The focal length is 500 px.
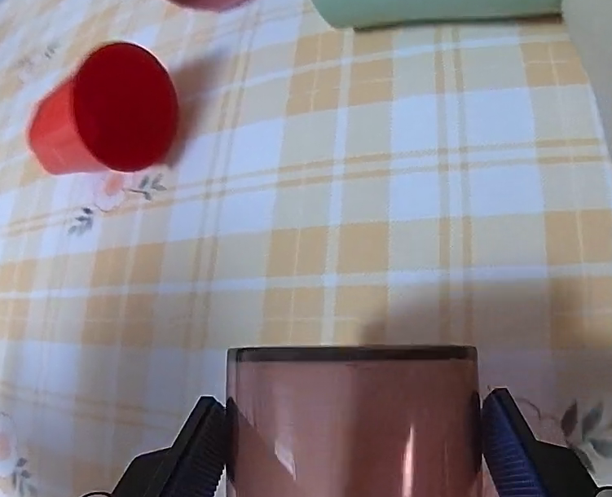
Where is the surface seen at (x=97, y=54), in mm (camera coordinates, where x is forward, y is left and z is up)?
(213, 100, 93)

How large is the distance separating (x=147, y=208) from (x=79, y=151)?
0.151 ft

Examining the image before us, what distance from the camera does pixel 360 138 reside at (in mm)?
204

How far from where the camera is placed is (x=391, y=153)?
196mm

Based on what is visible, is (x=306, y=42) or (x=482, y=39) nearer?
(x=482, y=39)

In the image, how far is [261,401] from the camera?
10.1 centimetres

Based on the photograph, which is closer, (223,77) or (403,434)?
(403,434)

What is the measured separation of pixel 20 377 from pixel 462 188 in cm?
25.1

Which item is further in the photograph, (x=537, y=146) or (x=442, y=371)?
(x=537, y=146)

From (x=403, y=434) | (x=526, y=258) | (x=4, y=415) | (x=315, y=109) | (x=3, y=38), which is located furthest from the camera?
(x=3, y=38)

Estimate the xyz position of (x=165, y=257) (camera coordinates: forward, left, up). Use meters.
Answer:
(0.227, 0.065, -0.003)

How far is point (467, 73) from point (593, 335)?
0.116 meters

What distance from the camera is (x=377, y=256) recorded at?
0.602 ft

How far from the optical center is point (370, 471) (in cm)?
8.9

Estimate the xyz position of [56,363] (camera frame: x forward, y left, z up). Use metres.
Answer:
(0.238, 0.133, -0.058)

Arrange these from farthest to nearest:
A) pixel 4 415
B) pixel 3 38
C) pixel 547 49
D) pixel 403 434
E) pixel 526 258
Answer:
pixel 3 38, pixel 4 415, pixel 547 49, pixel 526 258, pixel 403 434

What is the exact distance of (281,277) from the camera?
19.7 cm

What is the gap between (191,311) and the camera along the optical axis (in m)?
0.211

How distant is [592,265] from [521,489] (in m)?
0.098

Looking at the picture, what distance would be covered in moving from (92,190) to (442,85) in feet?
0.637

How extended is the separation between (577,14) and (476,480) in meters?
0.153

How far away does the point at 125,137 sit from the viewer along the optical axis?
0.236 meters

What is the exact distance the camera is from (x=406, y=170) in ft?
0.625
